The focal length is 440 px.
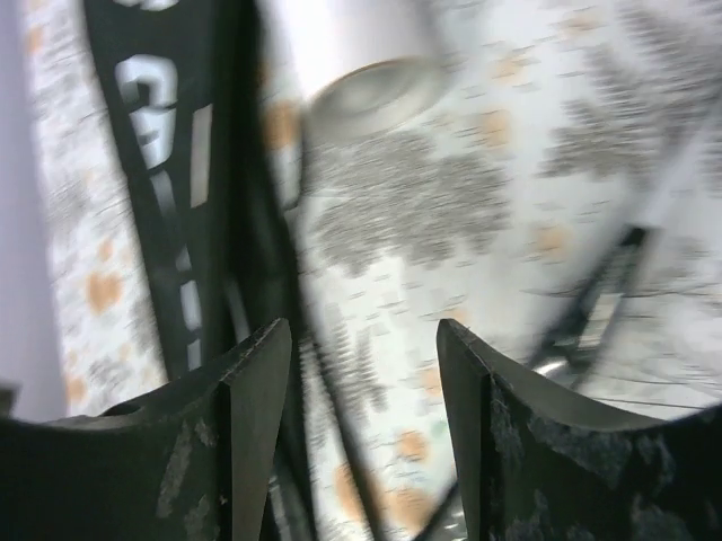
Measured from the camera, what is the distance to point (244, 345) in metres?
0.12

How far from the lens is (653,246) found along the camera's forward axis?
172 millimetres

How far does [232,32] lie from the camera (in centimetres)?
26.5

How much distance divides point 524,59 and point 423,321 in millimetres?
134

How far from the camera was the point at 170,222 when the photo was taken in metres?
0.31

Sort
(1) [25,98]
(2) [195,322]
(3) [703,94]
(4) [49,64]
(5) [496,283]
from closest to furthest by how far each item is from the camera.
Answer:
(3) [703,94] < (5) [496,283] < (2) [195,322] < (4) [49,64] < (1) [25,98]

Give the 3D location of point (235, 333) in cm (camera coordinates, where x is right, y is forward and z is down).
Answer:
(-9.0, 30.7, 4.0)

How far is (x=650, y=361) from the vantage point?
0.18 m

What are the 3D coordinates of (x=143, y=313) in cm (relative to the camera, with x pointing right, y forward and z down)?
(-20.7, 41.1, 3.6)

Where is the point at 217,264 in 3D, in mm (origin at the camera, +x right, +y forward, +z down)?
(-94, 280, -7)

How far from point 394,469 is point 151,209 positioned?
0.25m

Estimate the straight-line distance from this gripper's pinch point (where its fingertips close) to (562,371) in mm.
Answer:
87

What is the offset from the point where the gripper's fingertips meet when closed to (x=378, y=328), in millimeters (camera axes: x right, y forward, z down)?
(9, 105, 11)

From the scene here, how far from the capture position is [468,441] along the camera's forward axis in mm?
108

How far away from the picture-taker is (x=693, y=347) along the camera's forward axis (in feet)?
0.55

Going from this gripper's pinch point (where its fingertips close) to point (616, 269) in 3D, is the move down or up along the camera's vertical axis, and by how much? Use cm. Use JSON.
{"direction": "up", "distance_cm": 2.1}

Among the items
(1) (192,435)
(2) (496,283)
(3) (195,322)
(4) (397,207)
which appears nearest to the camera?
(1) (192,435)

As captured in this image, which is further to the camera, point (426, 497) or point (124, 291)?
point (124, 291)

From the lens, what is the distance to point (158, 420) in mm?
67

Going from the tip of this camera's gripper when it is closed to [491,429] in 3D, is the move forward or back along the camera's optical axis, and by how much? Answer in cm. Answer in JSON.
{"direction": "back", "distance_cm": 6.0}

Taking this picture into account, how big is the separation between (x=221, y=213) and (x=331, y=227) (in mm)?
71

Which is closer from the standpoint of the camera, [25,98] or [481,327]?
[481,327]

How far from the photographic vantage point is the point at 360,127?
0.782ft

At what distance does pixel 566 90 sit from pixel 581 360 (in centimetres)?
11.2

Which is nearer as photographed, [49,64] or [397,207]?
[397,207]

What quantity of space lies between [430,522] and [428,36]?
0.24 m

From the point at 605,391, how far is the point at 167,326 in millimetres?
306
